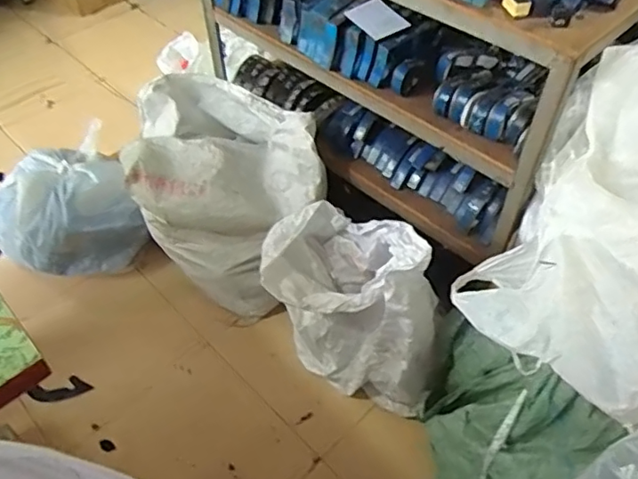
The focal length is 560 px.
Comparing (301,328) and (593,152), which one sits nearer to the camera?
(593,152)

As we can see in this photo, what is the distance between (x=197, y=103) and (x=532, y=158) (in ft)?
3.400

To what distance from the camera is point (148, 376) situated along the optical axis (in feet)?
5.421

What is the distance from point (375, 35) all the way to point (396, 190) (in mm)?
425

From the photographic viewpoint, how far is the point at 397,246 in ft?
4.052

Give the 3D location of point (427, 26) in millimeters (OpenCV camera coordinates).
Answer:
(263, -516, 1347)

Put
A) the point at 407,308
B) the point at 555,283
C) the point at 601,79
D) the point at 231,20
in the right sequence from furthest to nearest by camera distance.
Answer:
1. the point at 231,20
2. the point at 407,308
3. the point at 601,79
4. the point at 555,283

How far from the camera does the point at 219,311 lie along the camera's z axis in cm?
179.5

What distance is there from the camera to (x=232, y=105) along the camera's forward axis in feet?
5.671

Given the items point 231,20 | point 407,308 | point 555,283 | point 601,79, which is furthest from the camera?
point 231,20

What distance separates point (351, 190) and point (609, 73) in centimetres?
86.5

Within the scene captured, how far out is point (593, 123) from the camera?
0.992 m

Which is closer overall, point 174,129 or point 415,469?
point 415,469

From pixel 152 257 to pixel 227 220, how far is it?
0.432m

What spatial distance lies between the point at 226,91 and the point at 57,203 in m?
0.613

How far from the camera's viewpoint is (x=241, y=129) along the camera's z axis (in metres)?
1.804

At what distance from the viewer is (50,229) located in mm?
1668

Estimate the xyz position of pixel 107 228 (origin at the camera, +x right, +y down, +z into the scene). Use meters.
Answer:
(-0.679, -0.036, 1.797)

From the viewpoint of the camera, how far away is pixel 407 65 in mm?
1298

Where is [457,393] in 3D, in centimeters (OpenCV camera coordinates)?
(32.4, 35.8, 129.7)

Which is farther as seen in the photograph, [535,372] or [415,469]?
[415,469]

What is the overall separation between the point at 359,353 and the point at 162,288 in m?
0.715

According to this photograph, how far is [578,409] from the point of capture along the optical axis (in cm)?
100.9
